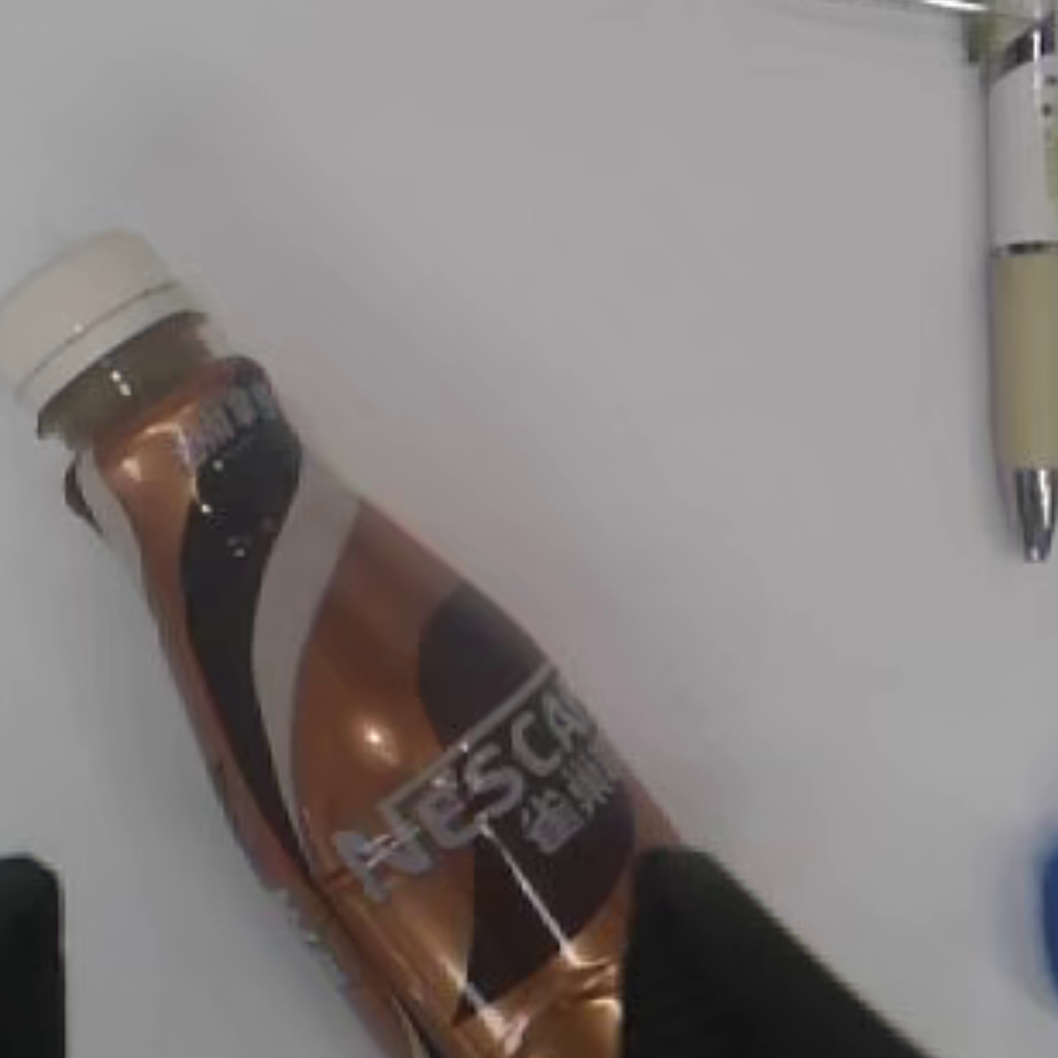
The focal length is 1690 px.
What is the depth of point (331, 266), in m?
0.298
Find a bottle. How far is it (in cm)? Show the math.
Location: (427, 795)
Edges: (227, 812), (499, 614)
Size in pixels = √((499 − 227)² + (812 − 614)²) = 336 px
Real size ≈ 5.1 cm
Depth = focal length × real size / size in pixels = 1690 × 5.1 / 336 = 25.7 cm
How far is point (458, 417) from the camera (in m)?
0.299
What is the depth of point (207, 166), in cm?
29.8
